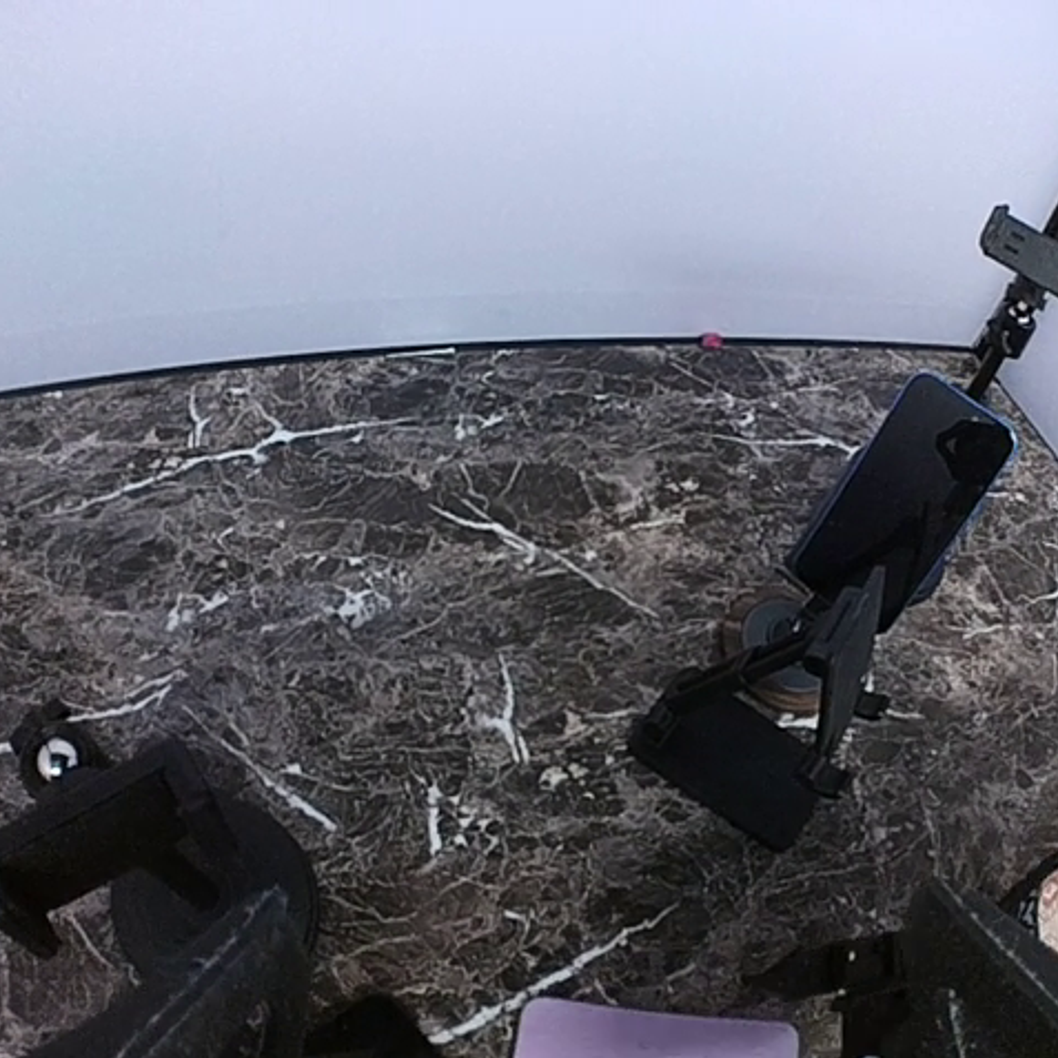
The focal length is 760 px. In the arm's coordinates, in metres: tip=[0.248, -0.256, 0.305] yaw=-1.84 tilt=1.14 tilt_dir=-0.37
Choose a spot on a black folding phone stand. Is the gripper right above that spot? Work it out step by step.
Black folding phone stand: pixel (702, 737)
Spot straight below the gripper: (478, 1035)
Error right in the image ≈ 0.120 m
Error up in the image ≈ 0.172 m
Image right, in the arm's axes = (cos(yaw), sin(yaw)) = (cos(-1.84), sin(-1.84)) = (-0.266, -0.964)
Image up, in the arm's axes = (-sin(yaw), cos(yaw)) = (0.964, -0.266)
Move = error right × image right + error up × image up = 0.120 × (-0.266, -0.964) + 0.172 × (0.964, -0.266) = (0.134, -0.161) m
New position = tip + move = (0.248, -0.256) + (0.134, -0.161) = (0.382, -0.417) m
Distance to move = √(0.134² + (-0.161)²) = 0.209 m
Lined up (within 0.02 m)? 0.209 ≥ 0.02, so no
